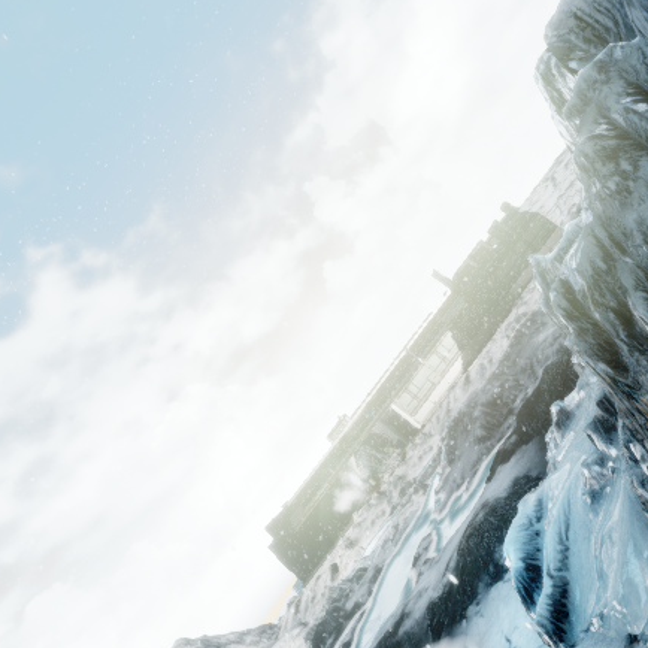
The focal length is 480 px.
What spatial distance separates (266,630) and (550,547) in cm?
3081

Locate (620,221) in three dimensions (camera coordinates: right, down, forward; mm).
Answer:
(2879, -995, 4384)

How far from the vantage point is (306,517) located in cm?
3675

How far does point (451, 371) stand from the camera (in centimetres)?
3534

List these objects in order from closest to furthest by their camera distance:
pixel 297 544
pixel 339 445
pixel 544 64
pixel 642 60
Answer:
1. pixel 642 60
2. pixel 544 64
3. pixel 297 544
4. pixel 339 445

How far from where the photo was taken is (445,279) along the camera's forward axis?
42.2m

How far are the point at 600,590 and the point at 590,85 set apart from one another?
6254 millimetres

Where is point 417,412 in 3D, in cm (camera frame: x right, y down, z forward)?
(712, 646, 3563)

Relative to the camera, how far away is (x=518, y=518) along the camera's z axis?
9.00 m

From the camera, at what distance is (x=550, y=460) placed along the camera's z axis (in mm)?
9931

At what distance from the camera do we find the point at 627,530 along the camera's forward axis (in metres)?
5.85

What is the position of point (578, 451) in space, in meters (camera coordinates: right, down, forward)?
(4.39, 2.15, 8.08)

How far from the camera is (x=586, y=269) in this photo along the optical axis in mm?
4690

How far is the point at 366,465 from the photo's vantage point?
44485 mm

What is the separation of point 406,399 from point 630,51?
3256cm

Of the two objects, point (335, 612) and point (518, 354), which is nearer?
point (518, 354)

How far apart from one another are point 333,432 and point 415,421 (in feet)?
30.5

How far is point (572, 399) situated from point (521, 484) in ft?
9.54

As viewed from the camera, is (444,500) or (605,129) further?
(444,500)

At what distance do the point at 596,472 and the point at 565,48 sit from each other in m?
5.83

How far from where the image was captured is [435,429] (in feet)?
108

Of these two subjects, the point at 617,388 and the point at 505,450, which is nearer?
the point at 617,388

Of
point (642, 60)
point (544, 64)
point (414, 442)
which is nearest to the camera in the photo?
point (642, 60)
